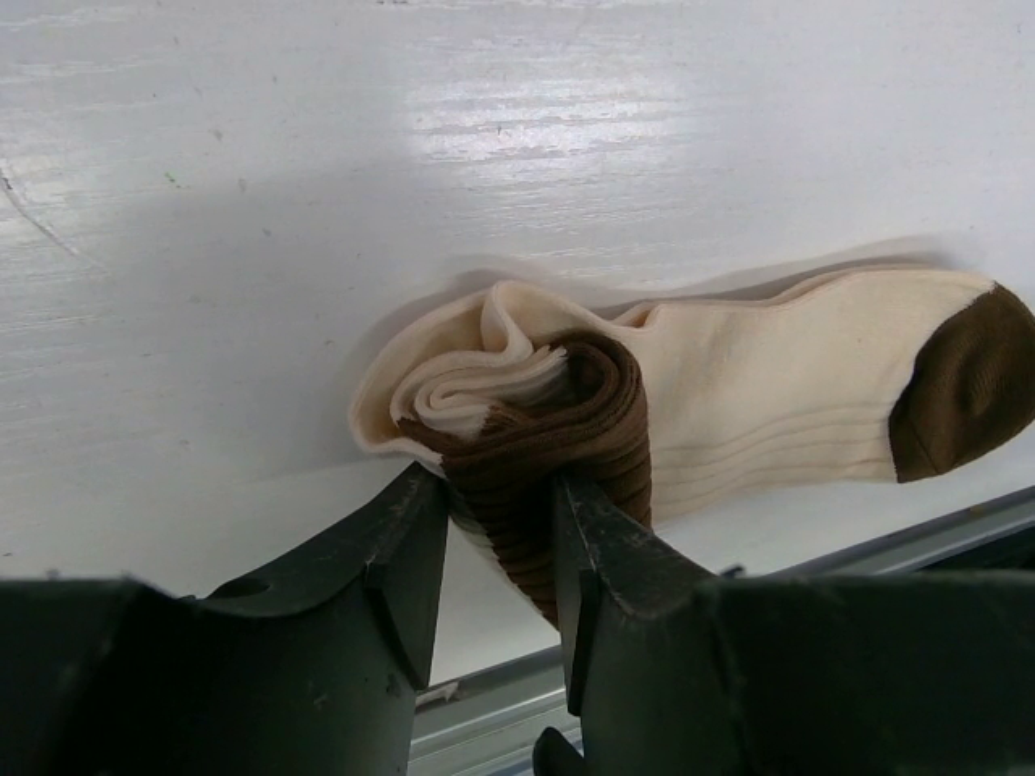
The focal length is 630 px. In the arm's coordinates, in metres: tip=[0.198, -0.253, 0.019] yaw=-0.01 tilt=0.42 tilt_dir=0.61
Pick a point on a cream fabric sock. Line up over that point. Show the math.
Cream fabric sock: at (773, 392)
Where the gripper would land: (497, 466)
Offset right in the image ≈ 0.085 m
Offset up in the image ≈ -0.006 m, ignoring height (the point only appears above the landing spot because of the viewpoint)
Image right, in the arm's axes = (cos(yaw), sin(yaw)) = (cos(-0.01), sin(-0.01)) = (1.000, -0.010)
Image up, in the arm's axes = (-sin(yaw), cos(yaw)) = (0.010, 1.000)
Move = offset right × image right + offset up × image up = 0.085 × (1.000, -0.010) + (-0.006) × (0.010, 1.000) = (0.085, -0.007) m
Goal = tip + move = (0.198, -0.253) + (0.085, -0.007) = (0.283, -0.260) m
Length of the move = √(0.085² + (-0.007)²) = 0.085 m
Lined up to begin with (within 0.02 m)? 0.085 ≥ 0.02, so no
